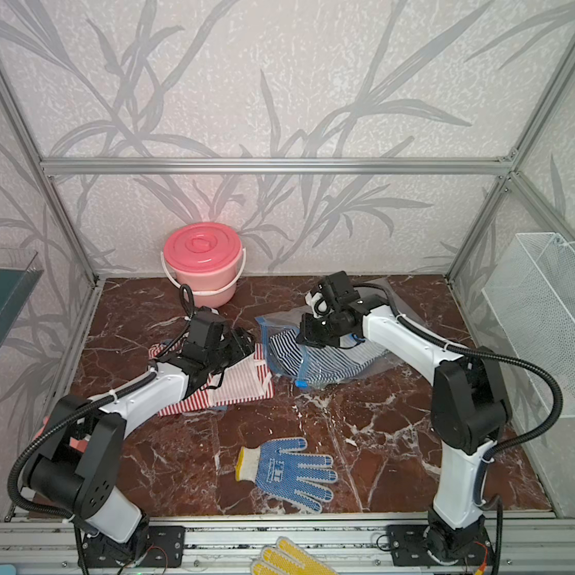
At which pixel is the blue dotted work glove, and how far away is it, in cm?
(278, 468), 84.6 cm
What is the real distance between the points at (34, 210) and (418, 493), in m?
1.140
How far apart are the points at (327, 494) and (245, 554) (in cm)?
20.5
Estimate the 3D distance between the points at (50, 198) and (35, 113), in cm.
20.9
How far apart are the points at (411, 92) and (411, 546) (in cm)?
96.1
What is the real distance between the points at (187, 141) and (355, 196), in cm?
47.6
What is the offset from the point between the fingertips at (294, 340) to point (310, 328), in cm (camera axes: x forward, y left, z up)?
-9.6, -2.6, 3.5
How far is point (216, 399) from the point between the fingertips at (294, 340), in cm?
23.7
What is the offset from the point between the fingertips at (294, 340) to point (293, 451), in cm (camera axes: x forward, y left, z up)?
-7.1, 0.8, -25.0
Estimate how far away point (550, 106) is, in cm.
83.9
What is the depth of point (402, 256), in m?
1.229
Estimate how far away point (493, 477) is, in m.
0.838
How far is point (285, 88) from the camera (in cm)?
84.6
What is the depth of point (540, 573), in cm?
74.6
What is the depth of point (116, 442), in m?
0.461
